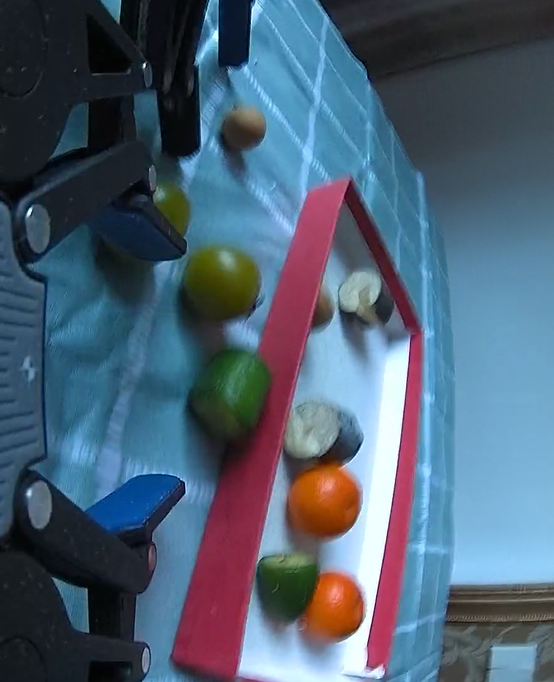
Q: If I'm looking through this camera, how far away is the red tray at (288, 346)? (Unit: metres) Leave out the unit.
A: 0.238
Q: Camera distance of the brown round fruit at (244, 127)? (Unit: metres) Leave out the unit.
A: 0.249
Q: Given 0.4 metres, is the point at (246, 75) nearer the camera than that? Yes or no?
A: Yes.
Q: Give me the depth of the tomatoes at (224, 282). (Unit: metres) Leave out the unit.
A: 0.201
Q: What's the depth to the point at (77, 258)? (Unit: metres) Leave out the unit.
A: 0.164
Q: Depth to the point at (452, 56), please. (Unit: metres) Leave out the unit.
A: 0.998
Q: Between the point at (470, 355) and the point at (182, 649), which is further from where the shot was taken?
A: point at (470, 355)
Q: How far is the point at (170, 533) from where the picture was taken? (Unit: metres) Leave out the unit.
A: 0.184
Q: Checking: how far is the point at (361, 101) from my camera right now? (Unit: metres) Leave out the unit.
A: 0.515
